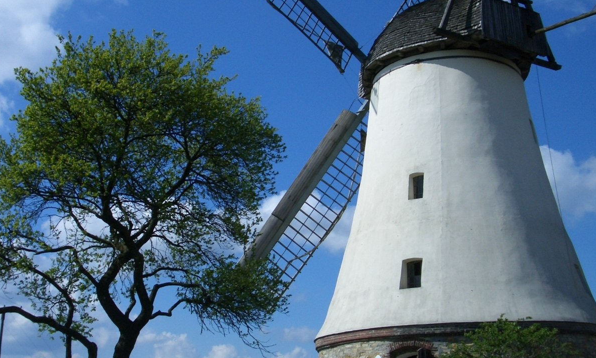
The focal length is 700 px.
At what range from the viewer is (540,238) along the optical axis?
1632 cm

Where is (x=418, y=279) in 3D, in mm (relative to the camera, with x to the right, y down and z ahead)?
(2764, 2313, 16435)

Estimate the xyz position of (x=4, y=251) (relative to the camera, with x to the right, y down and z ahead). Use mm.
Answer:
(-6146, 1512, 14518)

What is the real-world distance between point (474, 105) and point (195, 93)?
271 inches

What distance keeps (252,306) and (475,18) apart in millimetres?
9024

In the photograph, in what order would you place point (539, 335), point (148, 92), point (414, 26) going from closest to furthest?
point (539, 335) → point (148, 92) → point (414, 26)

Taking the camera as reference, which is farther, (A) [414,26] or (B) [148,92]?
(A) [414,26]

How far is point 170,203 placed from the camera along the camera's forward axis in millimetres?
15853

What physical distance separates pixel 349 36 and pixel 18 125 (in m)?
12.2

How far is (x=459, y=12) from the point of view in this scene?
59.4ft

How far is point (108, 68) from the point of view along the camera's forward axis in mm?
15773

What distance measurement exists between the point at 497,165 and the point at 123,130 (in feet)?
28.9

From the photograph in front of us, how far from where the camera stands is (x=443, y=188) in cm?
1674

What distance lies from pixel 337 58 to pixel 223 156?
8092 millimetres

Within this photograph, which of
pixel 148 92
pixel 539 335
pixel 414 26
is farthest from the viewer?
pixel 414 26

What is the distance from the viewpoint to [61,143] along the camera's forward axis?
15446mm

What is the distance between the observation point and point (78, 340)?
48.6 ft

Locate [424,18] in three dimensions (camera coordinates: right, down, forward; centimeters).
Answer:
(333, -422, 1860)

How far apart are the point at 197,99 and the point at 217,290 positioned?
14.5 feet

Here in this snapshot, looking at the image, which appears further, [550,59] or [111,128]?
[550,59]

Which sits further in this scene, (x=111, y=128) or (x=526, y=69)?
(x=526, y=69)

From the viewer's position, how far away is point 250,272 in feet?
53.4

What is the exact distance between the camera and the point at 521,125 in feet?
59.1
